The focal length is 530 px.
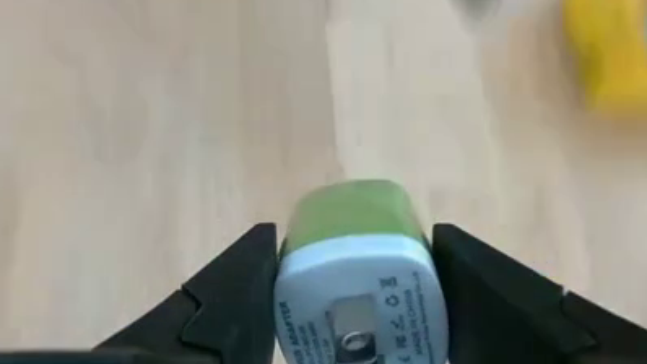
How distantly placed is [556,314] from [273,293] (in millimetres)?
42

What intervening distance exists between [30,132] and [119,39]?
5.9cm

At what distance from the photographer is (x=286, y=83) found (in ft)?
0.858

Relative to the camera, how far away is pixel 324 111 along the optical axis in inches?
10.35

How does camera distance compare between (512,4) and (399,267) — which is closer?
(399,267)

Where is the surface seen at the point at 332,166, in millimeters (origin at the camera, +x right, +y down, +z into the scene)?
(4, -8, 255)

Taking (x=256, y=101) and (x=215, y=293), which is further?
(x=256, y=101)

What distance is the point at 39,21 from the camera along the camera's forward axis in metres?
0.231

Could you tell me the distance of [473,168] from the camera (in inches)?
11.01

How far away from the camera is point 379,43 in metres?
0.287

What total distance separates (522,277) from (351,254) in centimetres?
2.6

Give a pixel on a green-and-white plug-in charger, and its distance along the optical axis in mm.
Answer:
[360,291], 87 mm

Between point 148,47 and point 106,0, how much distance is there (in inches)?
1.25

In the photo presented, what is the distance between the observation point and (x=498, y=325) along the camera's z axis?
0.252 ft

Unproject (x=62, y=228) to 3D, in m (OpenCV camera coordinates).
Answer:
(-0.105, 0.018, 0.209)

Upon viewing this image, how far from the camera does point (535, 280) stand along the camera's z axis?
81mm

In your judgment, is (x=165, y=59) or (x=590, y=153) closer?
(x=165, y=59)

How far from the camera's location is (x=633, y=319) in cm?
28.0
